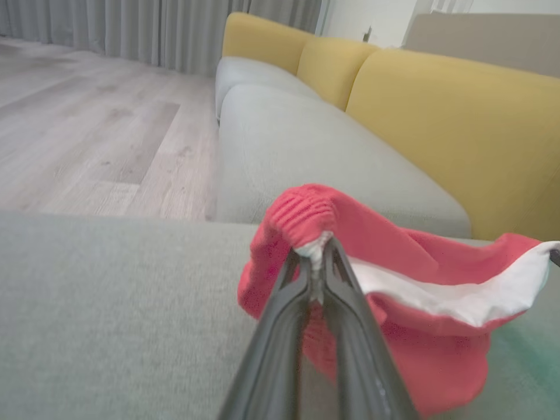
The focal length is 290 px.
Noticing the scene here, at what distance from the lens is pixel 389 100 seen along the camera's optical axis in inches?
44.02

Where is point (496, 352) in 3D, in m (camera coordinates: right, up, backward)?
(0.193, -0.127, -0.224)

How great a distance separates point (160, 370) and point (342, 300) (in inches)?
6.14

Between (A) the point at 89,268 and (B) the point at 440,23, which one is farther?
(B) the point at 440,23

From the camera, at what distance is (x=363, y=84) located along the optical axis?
135.8cm

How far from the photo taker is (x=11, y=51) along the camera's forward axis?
2.38 m

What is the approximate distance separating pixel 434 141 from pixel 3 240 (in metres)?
0.95

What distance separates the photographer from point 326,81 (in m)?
1.77

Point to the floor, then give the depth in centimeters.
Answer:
[58,128], 135.6 centimeters

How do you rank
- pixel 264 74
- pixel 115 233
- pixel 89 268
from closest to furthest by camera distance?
pixel 89 268 < pixel 115 233 < pixel 264 74

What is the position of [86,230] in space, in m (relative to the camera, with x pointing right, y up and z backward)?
(-0.185, -0.020, -0.293)

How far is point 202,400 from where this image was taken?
0.541 feet

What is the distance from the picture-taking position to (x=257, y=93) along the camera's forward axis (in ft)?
3.84

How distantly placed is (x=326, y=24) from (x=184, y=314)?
3335mm

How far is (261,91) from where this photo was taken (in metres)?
1.20

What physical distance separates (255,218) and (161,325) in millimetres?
308

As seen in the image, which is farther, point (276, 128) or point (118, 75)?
point (118, 75)

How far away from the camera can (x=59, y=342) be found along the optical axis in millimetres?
184
